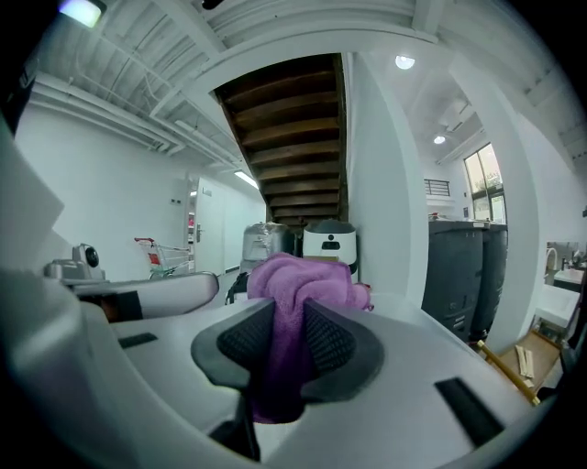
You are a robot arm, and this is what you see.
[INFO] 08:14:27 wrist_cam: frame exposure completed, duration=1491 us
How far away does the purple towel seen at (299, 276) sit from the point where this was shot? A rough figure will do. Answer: About 0.1 meters from the camera.
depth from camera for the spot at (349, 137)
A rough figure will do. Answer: I'd say 1.6 meters.
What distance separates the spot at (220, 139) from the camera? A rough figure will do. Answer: Its depth is about 1.9 meters.
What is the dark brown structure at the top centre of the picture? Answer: It is the underside of a wooden staircase.
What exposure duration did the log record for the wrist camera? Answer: 1491 us
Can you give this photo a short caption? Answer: Gripper holding cloth in a white-walled room
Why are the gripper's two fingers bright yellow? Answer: They aren't yellow; the gripper's fingers are dark grey or black.
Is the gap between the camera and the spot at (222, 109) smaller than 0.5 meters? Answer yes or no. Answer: no
